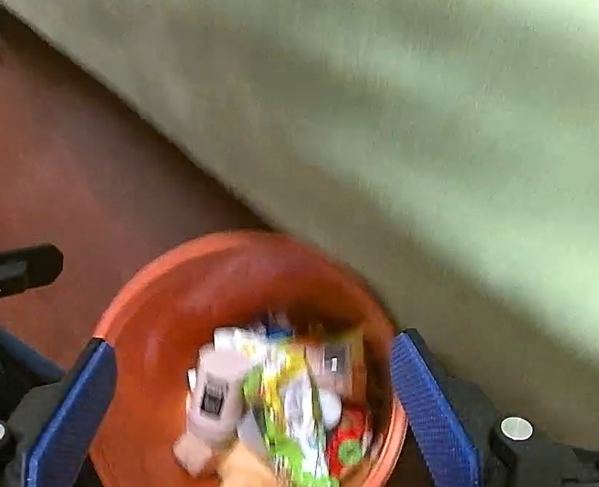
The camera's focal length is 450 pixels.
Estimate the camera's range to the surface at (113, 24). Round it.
24 cm
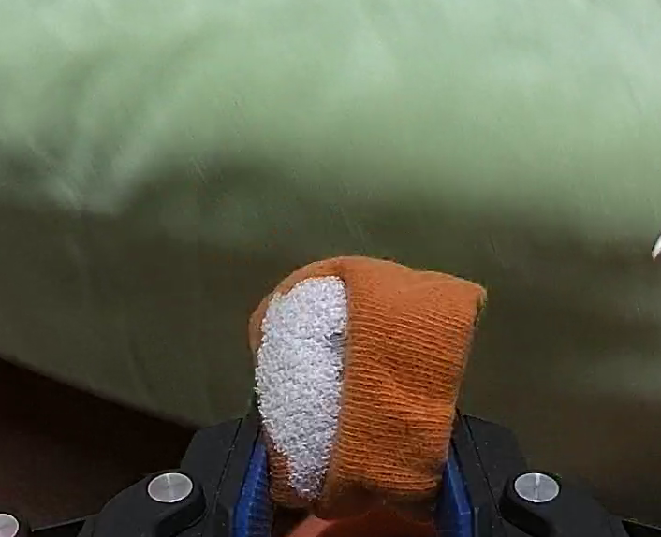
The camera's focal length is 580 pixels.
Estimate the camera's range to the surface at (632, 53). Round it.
22 cm
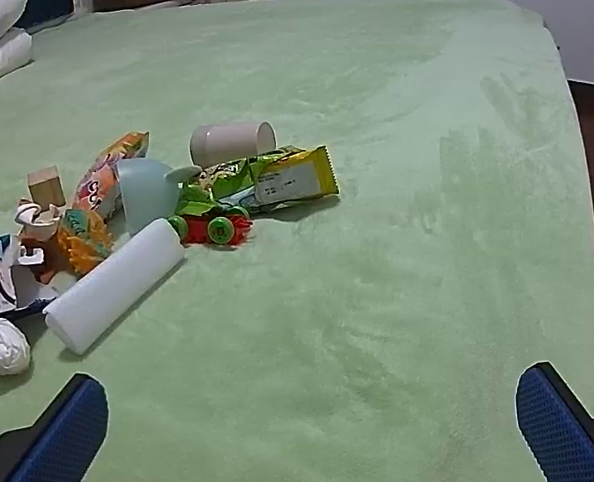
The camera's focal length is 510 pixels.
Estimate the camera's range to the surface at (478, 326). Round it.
30 cm
